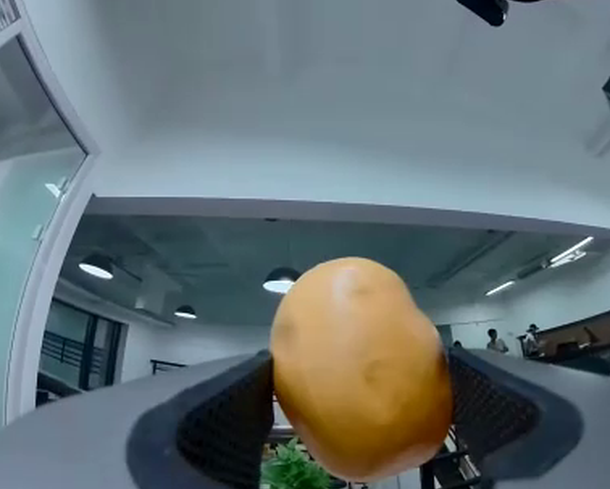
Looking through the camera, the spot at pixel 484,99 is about 1.9 meters away.
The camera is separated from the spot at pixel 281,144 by 1.7 meters.
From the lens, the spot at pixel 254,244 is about 4.8 meters away.
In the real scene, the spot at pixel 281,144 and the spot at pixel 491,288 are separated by 7.6 meters, point to point.
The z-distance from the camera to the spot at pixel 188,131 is 1.8 meters.
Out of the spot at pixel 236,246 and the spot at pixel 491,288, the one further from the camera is the spot at pixel 491,288.
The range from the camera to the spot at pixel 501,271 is 5.6 meters.
